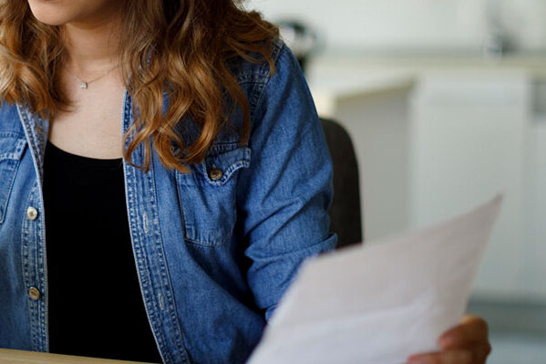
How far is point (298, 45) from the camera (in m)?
4.072
